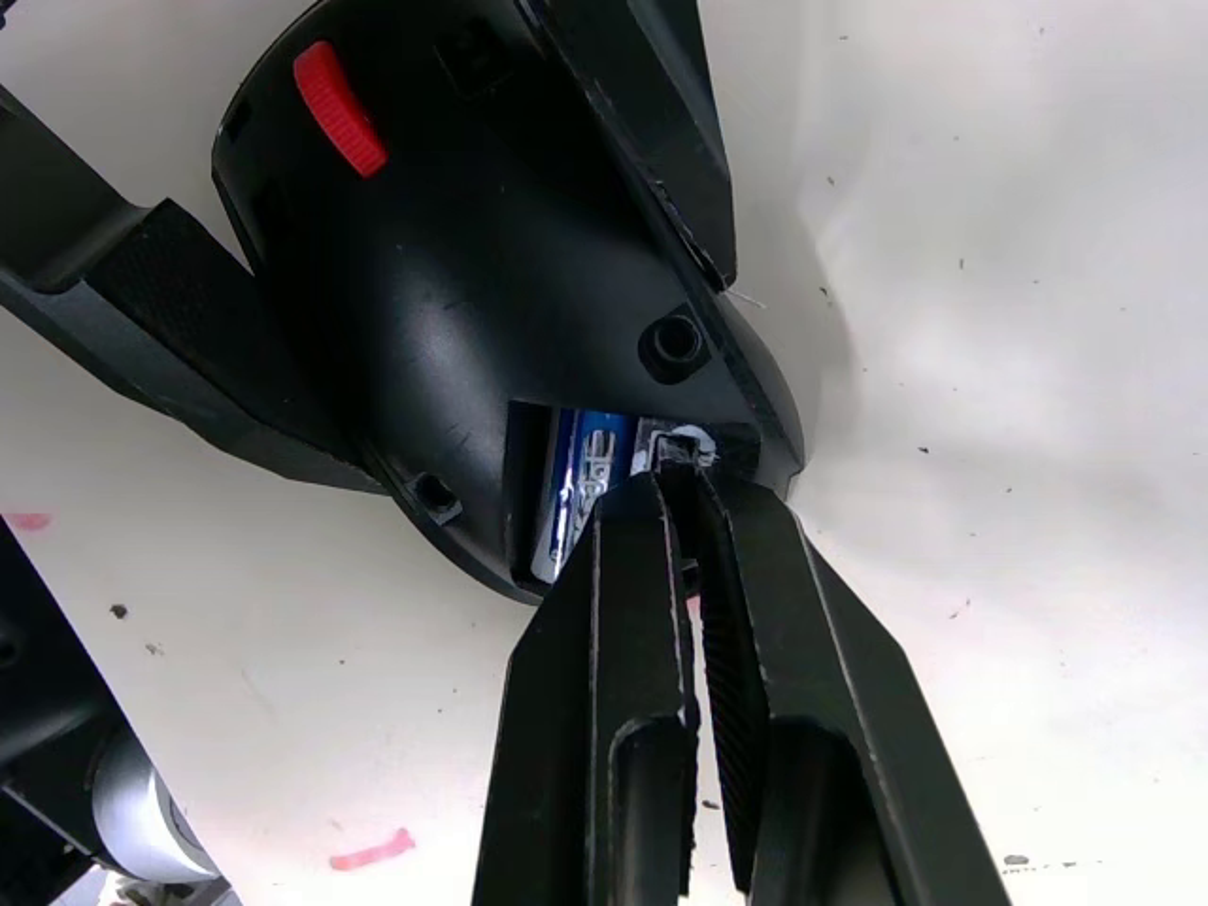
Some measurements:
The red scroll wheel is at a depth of 4 in.
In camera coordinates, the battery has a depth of 4 in.
